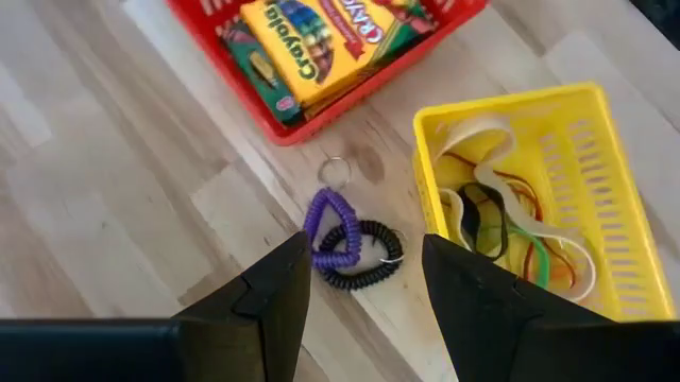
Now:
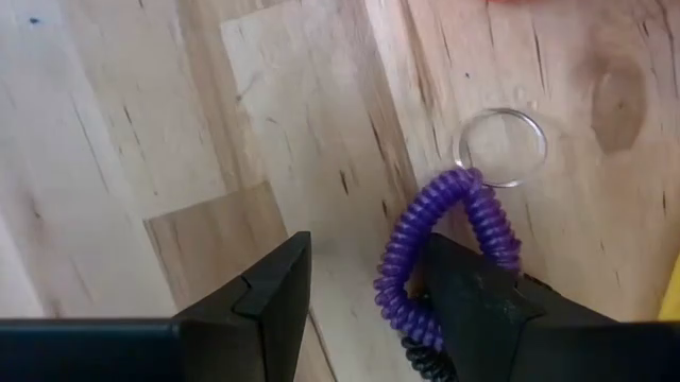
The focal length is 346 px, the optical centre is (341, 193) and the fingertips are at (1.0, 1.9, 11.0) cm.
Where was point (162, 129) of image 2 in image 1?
[175, 251]
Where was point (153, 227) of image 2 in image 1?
[183, 300]
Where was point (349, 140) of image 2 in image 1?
[262, 223]
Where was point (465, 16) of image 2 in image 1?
[291, 154]
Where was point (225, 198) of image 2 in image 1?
[214, 271]
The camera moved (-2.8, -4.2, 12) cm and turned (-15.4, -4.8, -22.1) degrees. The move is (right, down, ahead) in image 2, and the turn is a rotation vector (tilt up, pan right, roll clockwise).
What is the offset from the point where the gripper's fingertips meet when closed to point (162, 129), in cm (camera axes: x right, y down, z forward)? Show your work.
Same point in image 1: (175, 251)
Lens distortion: small
With the camera's turn undone = (175, 251) rotated by (15.4, 4.8, 22.1) degrees = (215, 99)
Disparity in x = 215 - 162 = 53 px
Pixels from centre = 215 - 341 = -126 px
Depth = (focal length * move right - pixels from centre * move ahead) / disparity = (346 * (-2.8) - (-126) * 12) / 53 = (-968.8 - (-1512)) / 53 = 543.2 / 53 = 10.2 cm
Right of the camera = (x - centre x) * depth / focal length = (162 - 341) * 10.2 / 346 = -5.3 cm
Down from the camera = (y - centre y) * depth / focal length = (129 - 193) * 10.2 / 346 = -1.9 cm
Offset = (right, down, depth) - fingertips = (-5.3, -1.9, 10.2) - (1.0, 1.9, 11.0) = (-6.3, -3.8, -0.8) cm
If I closed now, would that point be between the fingertips? no
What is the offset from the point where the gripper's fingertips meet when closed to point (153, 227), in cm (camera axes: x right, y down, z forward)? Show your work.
Same point in image 1: (183, 300)
Lens distortion: small
With the camera's turn undone = (183, 300) rotated by (15.4, 4.8, 22.1) degrees = (210, 147)
Disparity in y = 147 - 227 = -80 px
Pixels from centre = 147 - 193 = -46 px
Depth = (focal length * move down - pixels from centre * move ahead) / disparity = (346 * (-4.2) - (-46) * 12) / (-80) = (-1453.2 - (-552)) / (-80) = -901.2 / (-80) = 11.3 cm
Right of the camera = (x - centre x) * depth / focal length = (153 - 341) * 11.3 / 346 = -6.1 cm
Down from the camera = (y - centre y) * depth / focal length = (227 - 193) * 11.3 / 346 = 1.1 cm
Offset = (right, down, depth) - fingertips = (-6.1, 1.1, 11.3) - (1.0, 1.9, 11.0) = (-7.1, -0.8, 0.3) cm
If I closed now, would that point be between the fingertips? no
